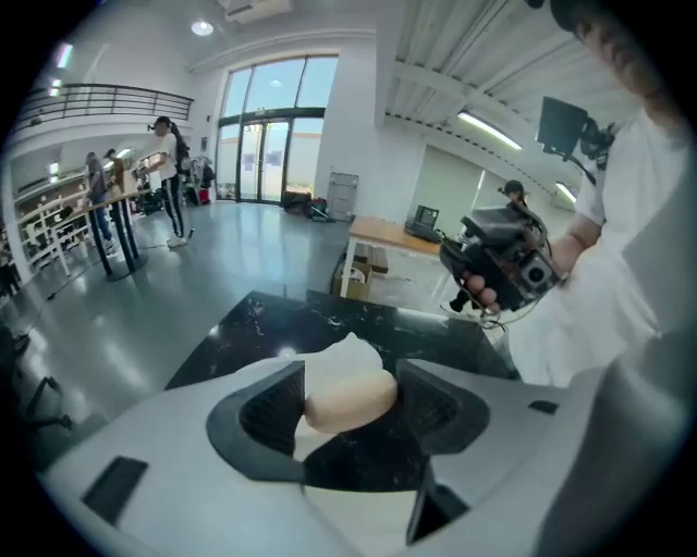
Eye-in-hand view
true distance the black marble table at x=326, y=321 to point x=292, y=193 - 431 centimetres
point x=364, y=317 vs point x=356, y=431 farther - point x=364, y=317
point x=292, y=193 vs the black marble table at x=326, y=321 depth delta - 340 centimetres
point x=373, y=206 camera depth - 354 centimetres
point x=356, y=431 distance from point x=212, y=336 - 24 centimetres
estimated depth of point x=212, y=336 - 20 centimetres
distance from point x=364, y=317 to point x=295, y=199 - 413 centimetres
